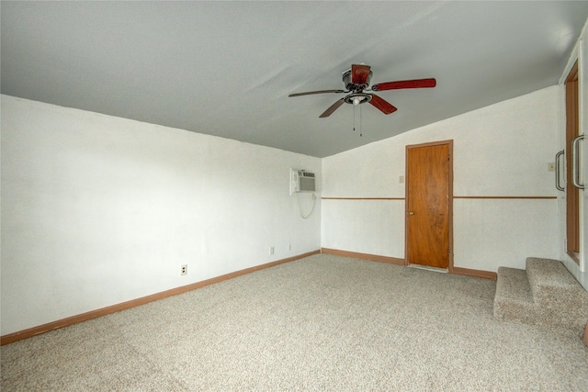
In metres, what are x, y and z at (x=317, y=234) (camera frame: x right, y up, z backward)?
(0.49, -0.81, -5.48)

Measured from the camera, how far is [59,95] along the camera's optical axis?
2.16m

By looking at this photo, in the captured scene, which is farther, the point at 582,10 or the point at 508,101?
the point at 508,101

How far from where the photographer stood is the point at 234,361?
1838mm

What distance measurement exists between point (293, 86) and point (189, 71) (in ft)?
3.09

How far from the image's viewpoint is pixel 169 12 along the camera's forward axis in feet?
4.81

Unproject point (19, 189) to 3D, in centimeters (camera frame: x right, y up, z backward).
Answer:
(-225, 5, -213)

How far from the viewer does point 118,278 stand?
2.68 meters

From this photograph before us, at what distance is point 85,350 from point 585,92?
14.9 ft

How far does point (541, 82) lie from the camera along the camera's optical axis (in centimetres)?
317

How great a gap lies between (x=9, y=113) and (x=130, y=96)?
890 millimetres

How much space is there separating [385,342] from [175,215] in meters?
2.59

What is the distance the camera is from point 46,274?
7.39ft

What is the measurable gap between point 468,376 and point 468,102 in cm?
330

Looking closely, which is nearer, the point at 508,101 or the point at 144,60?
the point at 144,60

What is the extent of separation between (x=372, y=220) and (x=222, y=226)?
9.01 feet

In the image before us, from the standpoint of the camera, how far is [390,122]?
3.91 m

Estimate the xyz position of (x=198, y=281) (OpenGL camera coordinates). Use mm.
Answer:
(-1234, -1109, -3377)

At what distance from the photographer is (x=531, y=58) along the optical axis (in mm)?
2570

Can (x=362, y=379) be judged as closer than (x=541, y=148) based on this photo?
Yes

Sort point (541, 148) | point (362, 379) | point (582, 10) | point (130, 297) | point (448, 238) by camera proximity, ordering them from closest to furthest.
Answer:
point (362, 379), point (582, 10), point (130, 297), point (541, 148), point (448, 238)

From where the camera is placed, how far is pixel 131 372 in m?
1.73

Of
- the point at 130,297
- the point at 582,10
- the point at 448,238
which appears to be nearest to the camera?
the point at 582,10
